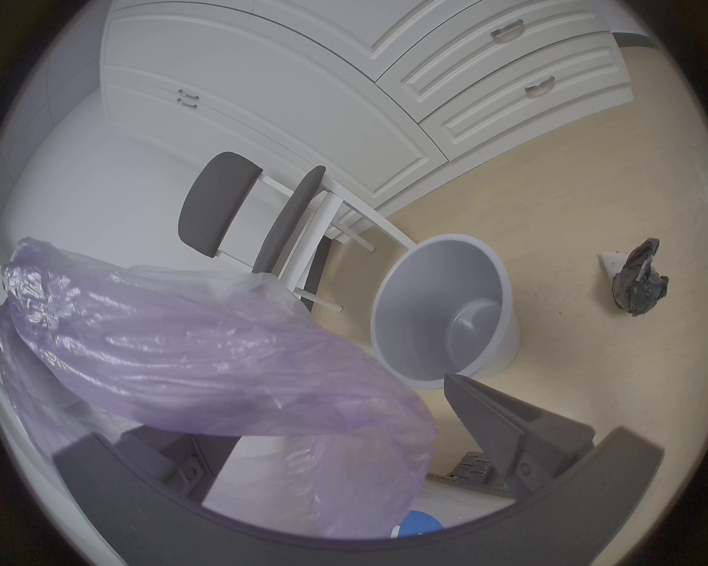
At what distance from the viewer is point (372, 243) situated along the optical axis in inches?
36.93

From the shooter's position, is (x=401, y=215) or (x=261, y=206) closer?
(x=401, y=215)

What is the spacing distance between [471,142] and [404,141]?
0.227m

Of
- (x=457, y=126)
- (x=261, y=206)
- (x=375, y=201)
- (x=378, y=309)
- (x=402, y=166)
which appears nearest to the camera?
(x=378, y=309)

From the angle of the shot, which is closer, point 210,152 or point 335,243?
point 210,152

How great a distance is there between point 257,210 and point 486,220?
1184 millimetres

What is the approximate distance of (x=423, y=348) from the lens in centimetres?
37.5

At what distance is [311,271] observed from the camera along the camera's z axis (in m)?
1.282

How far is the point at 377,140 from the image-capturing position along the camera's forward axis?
56.6 centimetres

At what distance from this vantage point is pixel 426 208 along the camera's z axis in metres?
0.711

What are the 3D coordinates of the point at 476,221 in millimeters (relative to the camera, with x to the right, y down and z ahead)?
(367, -186, 498)

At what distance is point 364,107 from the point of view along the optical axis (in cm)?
46.5

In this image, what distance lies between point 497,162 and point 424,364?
68.7cm

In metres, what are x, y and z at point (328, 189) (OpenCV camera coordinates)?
(-0.057, -0.207, 0.392)

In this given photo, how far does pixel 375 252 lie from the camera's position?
34.79 inches

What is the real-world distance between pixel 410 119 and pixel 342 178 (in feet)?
1.190

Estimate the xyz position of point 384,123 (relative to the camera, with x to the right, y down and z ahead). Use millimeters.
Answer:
(99, -518, 502)

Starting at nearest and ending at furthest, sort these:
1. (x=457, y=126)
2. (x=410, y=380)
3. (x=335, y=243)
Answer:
(x=410, y=380)
(x=457, y=126)
(x=335, y=243)

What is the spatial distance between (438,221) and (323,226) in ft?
1.438

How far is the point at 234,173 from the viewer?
0.562m

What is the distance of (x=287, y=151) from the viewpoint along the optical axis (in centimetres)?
65.3

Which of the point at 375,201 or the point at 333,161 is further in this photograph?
the point at 375,201

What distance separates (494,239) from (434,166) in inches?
14.47
